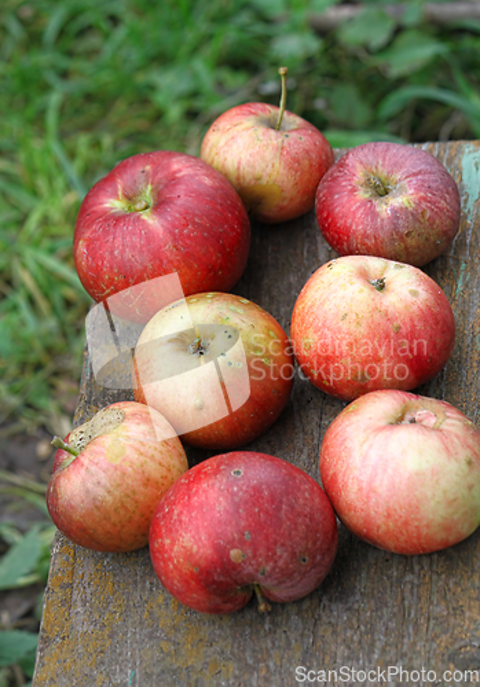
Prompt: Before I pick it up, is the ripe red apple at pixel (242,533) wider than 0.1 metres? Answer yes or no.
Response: No

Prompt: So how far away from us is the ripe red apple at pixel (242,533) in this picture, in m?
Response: Roughly 0.354 metres

